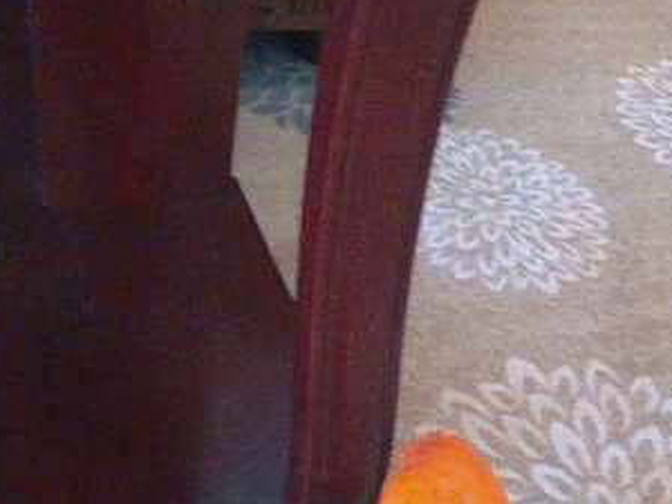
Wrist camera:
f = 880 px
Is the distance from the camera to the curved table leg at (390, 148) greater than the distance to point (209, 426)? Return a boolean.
false

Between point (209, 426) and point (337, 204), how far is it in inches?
11.5 inches

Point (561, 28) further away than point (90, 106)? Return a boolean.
true

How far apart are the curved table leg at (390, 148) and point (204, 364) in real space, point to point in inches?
13.7 inches

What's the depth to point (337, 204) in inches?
19.7 inches

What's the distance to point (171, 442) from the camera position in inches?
27.5 inches

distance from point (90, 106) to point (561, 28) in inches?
39.2 inches

